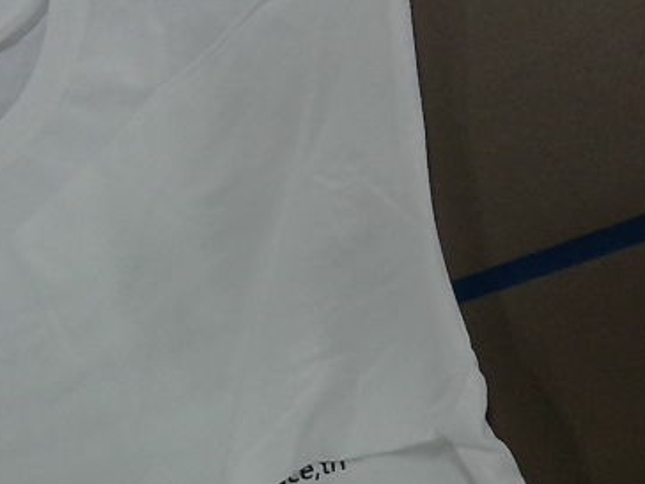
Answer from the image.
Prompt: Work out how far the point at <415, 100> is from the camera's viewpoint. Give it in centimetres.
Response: Approximately 34.6 cm

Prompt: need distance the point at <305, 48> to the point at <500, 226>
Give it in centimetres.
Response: Approximately 12.1 cm

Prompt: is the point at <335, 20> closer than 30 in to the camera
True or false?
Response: True

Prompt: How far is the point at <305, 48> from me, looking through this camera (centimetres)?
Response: Approximately 37.6 cm

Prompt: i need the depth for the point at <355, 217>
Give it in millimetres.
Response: Approximately 348 mm

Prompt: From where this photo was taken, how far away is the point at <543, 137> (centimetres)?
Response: Approximately 33.4 cm

